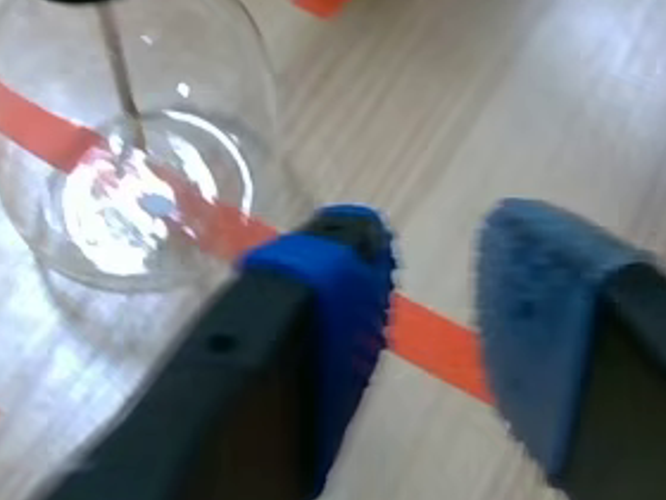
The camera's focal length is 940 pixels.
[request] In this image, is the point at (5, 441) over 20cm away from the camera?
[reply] yes
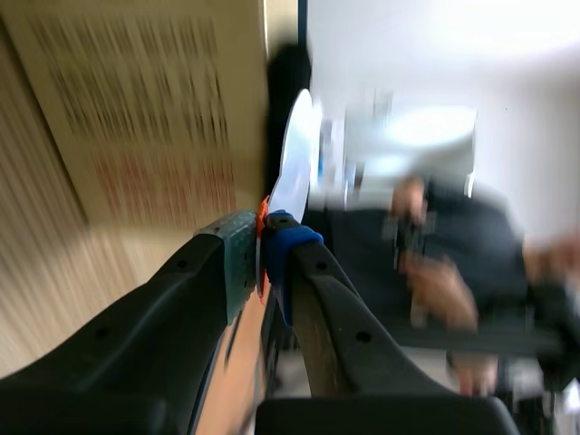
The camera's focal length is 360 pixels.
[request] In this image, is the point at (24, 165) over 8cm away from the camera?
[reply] yes
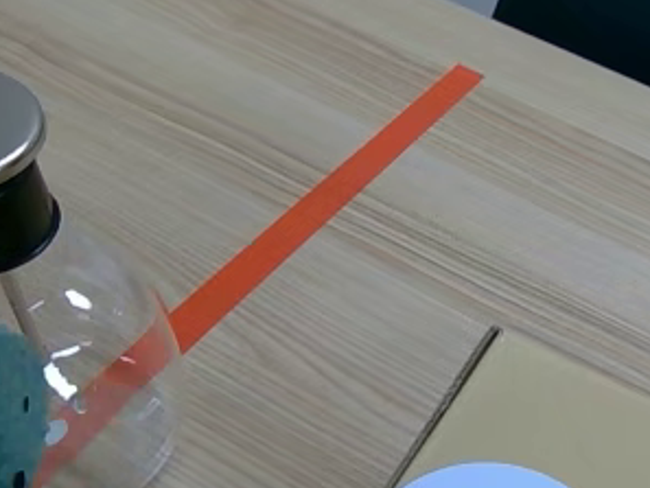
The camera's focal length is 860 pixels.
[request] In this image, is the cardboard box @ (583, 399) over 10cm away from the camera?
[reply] yes
